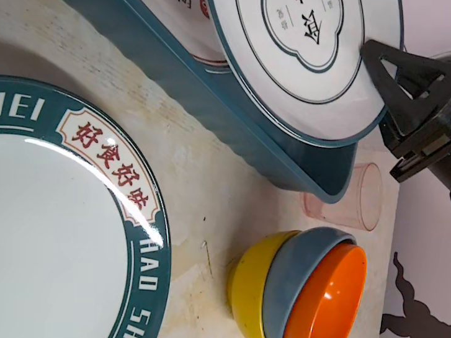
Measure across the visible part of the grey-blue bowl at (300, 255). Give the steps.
Real span: about 9.6 cm
Opposite edges: (265, 332), (328, 227)
Span in pixels = sqrt((328 - 265)^2 + (332 - 227)^2) = 122 px
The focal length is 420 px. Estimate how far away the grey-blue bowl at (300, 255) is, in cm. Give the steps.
Distance from the camera = focal length * real span / span in pixels = 420 * 9.6 / 122 = 33.0 cm
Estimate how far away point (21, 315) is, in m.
0.234
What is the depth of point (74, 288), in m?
0.258
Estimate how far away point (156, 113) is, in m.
0.317
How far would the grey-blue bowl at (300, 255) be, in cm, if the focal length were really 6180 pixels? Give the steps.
Distance from the camera = focal length * real span / span in pixels = 6180 * 9.6 / 122 = 486.3 cm
